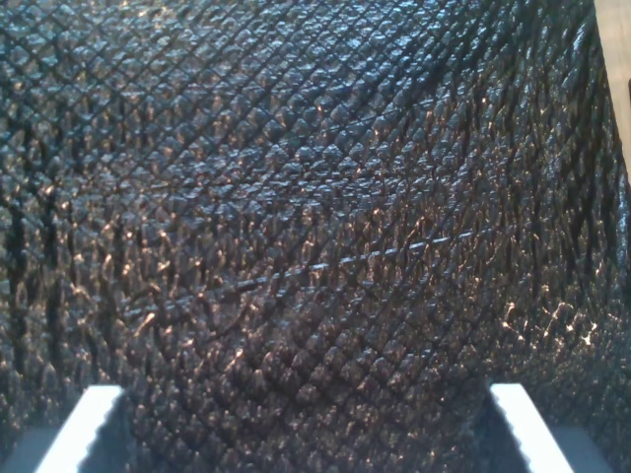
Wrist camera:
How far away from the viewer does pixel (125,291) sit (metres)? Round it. 0.23 metres.
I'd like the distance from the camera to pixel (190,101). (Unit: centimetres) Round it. Approximately 25 centimetres.
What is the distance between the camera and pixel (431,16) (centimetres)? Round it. Pixel (431,16) sits about 29 centimetres away.
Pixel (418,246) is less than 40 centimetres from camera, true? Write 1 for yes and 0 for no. 1
